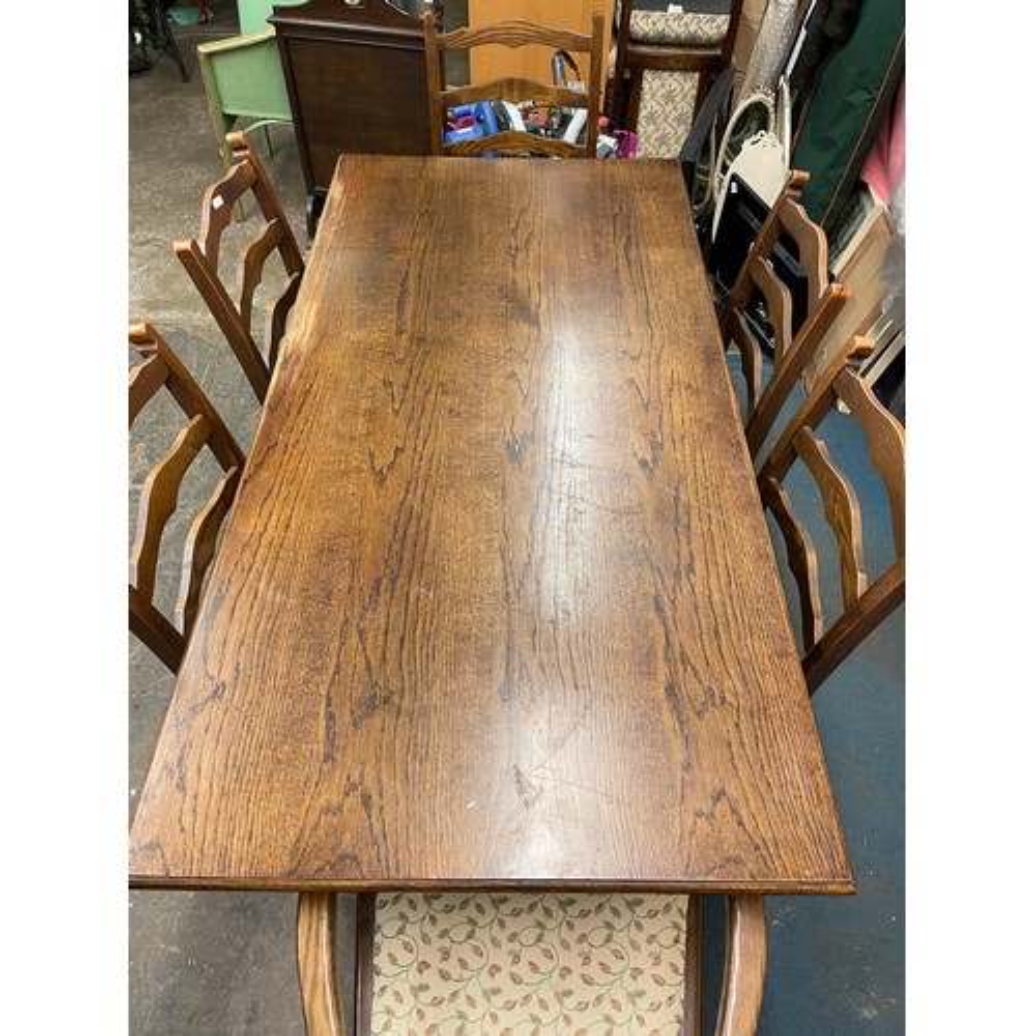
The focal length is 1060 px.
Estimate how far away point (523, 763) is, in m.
1.61
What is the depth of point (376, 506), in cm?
184.8
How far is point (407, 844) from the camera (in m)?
1.55
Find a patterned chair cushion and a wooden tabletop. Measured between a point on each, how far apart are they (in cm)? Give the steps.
Patterned chair cushion: at (678, 27), depth ≈ 337.5 cm
Wooden tabletop: at (498, 572), depth ≈ 177.8 cm
Gap across the image ≈ 173.3 cm
Depth gap = 337.5 - 177.8 = 159.7 cm
Total distance = sqrt(gap across the image^2 + depth gap^2) = sqrt(173.3^2 + 159.7^2) = 235.7 cm
